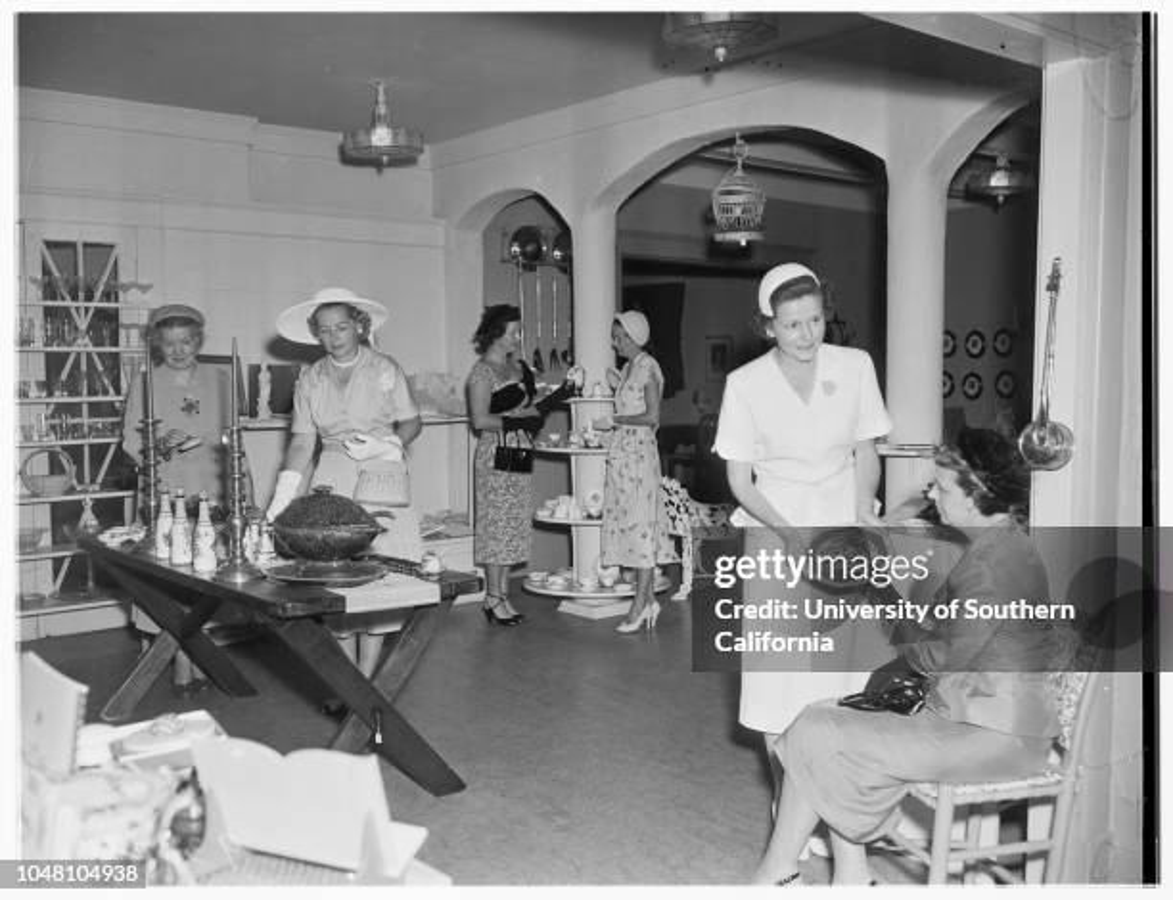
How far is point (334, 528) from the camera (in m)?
3.723
